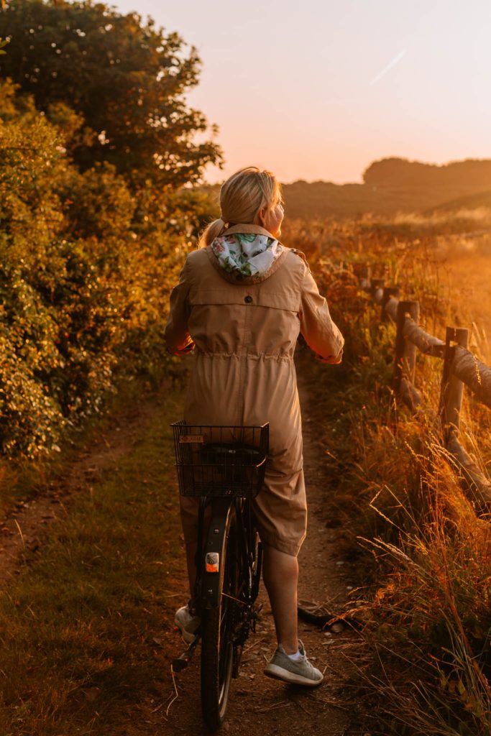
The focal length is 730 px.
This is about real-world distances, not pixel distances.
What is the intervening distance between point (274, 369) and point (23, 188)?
194 inches

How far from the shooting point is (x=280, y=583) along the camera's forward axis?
10.8 ft

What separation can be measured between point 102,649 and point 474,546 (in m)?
2.01

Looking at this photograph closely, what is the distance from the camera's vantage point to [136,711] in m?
3.47

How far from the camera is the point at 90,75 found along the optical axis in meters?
14.3

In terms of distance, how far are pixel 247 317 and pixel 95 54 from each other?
13359mm

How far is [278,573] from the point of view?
329 centimetres

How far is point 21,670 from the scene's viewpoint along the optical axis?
11.8 feet

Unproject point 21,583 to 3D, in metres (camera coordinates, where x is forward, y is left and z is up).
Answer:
(4.60, 1.41, -1.36)

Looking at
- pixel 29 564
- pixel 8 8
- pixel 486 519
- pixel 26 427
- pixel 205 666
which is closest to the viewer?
pixel 205 666

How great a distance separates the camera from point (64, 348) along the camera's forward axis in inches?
298

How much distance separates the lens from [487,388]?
3918mm

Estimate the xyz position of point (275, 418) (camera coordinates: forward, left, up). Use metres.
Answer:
(3.02, -0.13, -0.21)

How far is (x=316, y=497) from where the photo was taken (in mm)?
6359

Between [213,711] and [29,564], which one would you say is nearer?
[213,711]

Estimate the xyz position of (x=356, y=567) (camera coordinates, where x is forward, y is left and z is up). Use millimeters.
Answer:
(4887, -747, -1337)

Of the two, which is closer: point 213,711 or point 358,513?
point 213,711

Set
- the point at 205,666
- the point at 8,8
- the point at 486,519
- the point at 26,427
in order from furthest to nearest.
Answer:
the point at 8,8 > the point at 26,427 > the point at 486,519 > the point at 205,666

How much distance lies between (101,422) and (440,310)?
437 cm

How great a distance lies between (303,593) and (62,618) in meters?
1.54

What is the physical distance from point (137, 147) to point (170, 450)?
8873mm

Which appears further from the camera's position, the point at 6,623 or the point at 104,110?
the point at 104,110

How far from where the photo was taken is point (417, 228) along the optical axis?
32.1 meters
